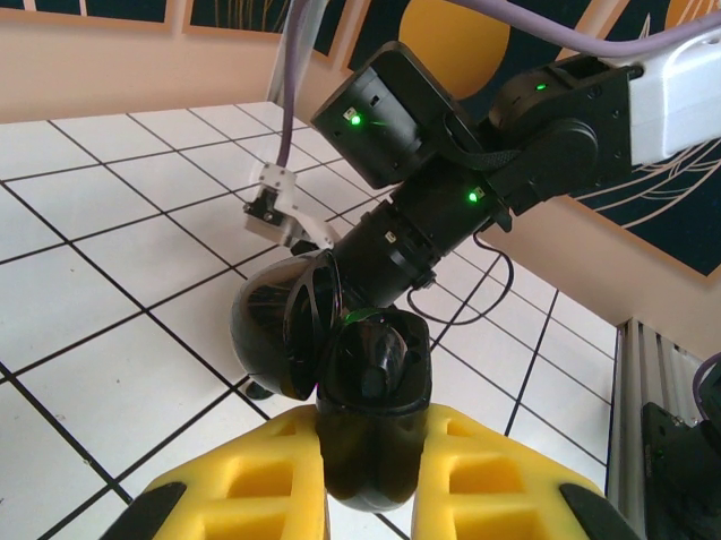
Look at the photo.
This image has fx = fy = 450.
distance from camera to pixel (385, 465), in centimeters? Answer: ~7.4 centimeters
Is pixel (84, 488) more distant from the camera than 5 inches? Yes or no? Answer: Yes
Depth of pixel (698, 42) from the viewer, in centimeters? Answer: ~22.3 centimeters
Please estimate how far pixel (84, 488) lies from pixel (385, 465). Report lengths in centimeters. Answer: ~25.8 centimeters
